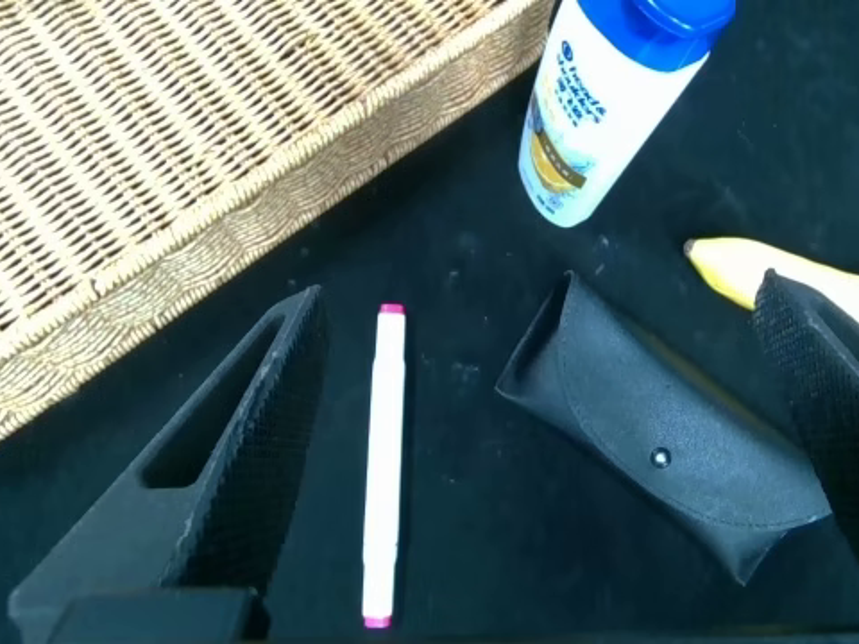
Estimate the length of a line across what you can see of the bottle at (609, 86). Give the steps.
Physical size ≈ 5.5 cm
Edge pixels: (546, 39), (658, 123)
Apparent size = √((658 - 546)² + (123 - 39)²) = 140 px
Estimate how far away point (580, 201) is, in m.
0.29
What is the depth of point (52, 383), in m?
0.26
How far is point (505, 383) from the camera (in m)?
0.30
